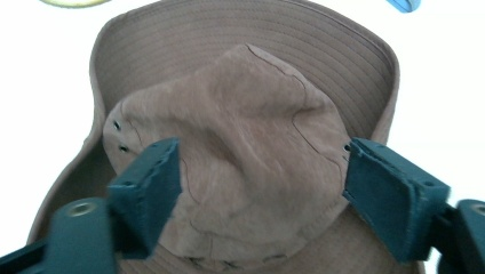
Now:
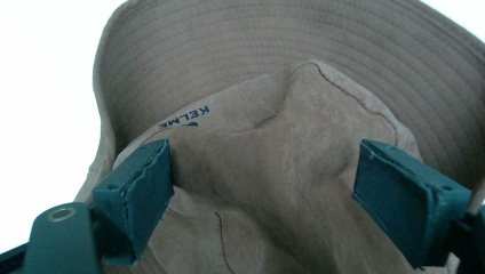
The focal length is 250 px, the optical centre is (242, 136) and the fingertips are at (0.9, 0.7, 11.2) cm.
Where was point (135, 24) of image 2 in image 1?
[122, 34]
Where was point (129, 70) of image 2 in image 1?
[118, 68]
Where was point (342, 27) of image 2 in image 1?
[280, 32]
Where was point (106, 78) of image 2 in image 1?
[99, 71]
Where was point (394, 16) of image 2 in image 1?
[316, 21]
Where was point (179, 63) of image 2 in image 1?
[157, 63]
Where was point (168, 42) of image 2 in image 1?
[148, 48]
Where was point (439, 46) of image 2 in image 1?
[350, 41]
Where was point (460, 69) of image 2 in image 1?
[366, 55]
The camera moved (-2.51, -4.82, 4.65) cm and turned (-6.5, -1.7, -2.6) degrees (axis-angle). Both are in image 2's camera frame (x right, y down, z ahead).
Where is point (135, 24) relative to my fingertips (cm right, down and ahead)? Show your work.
Match in image 1: (122, 34)
Lens distortion: small
Corrected for the turn = (122, 34) rotated by (6.5, 1.7, 2.6) degrees = (130, -5)
Disparity in y = -5 - 24 = -29 px
Pixels from centre = -5 - 136 = -141 px
Depth = (focal length * move down - pixels from centre * move ahead) / disparity = (250 * (-4.82) - (-141) * 4.65) / (-29) = (-1205 - (-655.65)) / (-29) = -549.35 / (-29) = 18.9 cm
Right of the camera: about -8.1 cm
Down from the camera: about -8.6 cm
Offset = (right, down, depth) - fingertips = (-8.1, -8.6, 18.9) - (0.9, 0.7, 11.2) = (-9.0, -9.3, 7.7) cm
Is that point where the fingertips would close? no
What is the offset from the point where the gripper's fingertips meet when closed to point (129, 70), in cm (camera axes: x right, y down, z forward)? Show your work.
Match in image 1: (118, 68)
Lens distortion: small
Corrected for the turn = (118, 68) rotated by (6.5, 1.7, 2.6) degrees = (126, 32)
Disparity in y = 32 - 70 = -38 px
Pixels from centre = 32 - 136 = -104 px
Depth = (focal length * move down - pixels from centre * move ahead) / disparity = (250 * (-4.82) - (-104) * 4.65) / (-38) = (-1205 - (-483.6)) / (-38) = -721.4 / (-38) = 19.0 cm
Right of the camera = (x - centre x) * depth / focal length = (129 - 242) * 19.0 / 250 = -8.6 cm
Down from the camera = (y - centre y) * depth / focal length = (70 - 136) * 19.0 / 250 = -5.0 cm
Offset = (right, down, depth) - fingertips = (-8.6, -5.0, 19.0) - (0.9, 0.7, 11.2) = (-9.5, -5.7, 7.8) cm
Is that point where the fingertips would close? no
